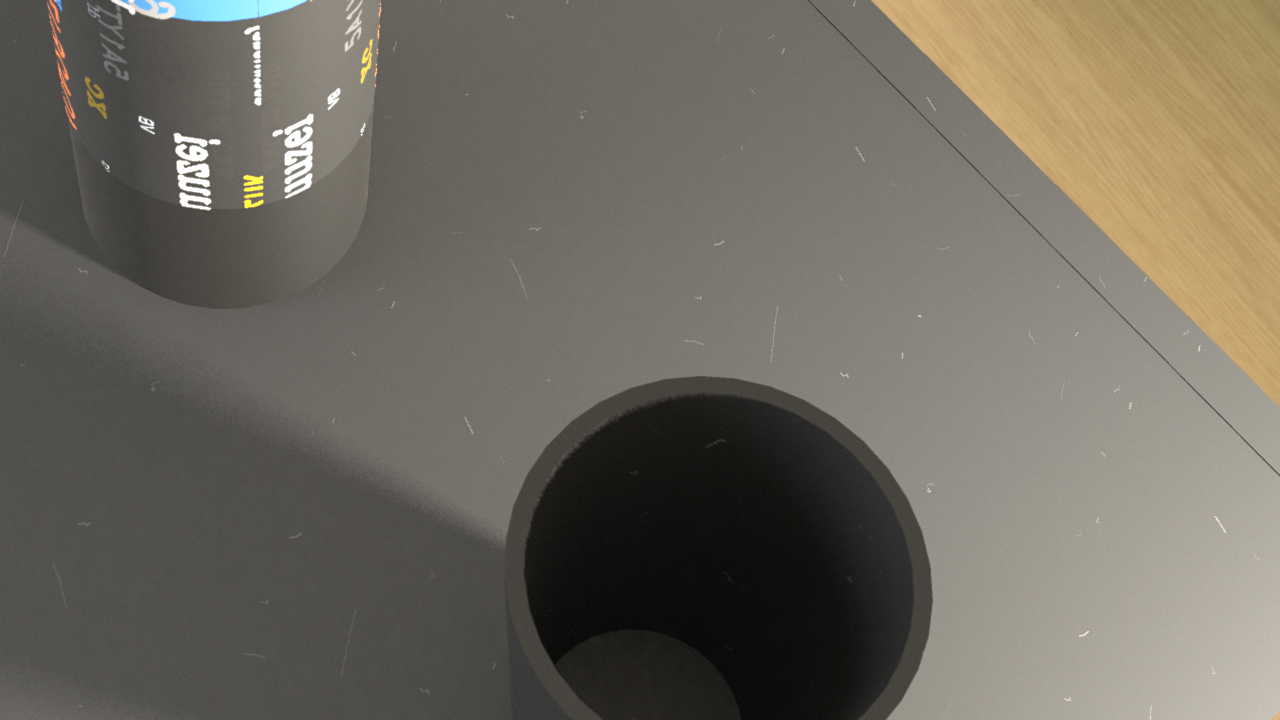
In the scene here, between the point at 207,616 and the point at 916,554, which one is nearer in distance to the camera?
the point at 916,554

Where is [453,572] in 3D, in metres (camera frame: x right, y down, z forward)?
(-0.037, 0.042, 0.402)

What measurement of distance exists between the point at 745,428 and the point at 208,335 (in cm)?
13.5

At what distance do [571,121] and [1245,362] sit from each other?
4.502 ft

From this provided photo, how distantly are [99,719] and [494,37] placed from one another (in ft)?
0.579

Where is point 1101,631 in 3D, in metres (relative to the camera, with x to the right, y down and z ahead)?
(0.095, 0.056, 0.417)

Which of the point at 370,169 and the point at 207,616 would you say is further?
the point at 370,169

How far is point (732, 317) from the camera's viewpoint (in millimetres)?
438

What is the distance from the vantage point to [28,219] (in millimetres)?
423

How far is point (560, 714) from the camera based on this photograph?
11.95 inches

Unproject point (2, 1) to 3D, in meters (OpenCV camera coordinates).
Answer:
(-0.140, -0.079, 0.446)

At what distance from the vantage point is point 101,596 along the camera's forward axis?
0.389m

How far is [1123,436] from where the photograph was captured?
0.439m

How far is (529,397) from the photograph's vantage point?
16.60 inches

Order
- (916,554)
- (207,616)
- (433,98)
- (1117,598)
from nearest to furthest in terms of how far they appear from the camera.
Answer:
(916,554), (207,616), (1117,598), (433,98)

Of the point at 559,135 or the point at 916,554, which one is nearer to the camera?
the point at 916,554

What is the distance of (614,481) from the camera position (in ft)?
1.126

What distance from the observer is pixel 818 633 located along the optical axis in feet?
1.165

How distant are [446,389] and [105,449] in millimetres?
69

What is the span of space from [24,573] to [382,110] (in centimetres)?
12.8

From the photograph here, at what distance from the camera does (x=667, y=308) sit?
1.431 ft

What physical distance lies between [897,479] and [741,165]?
0.266 ft

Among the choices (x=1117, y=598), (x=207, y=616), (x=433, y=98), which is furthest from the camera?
(x=433, y=98)
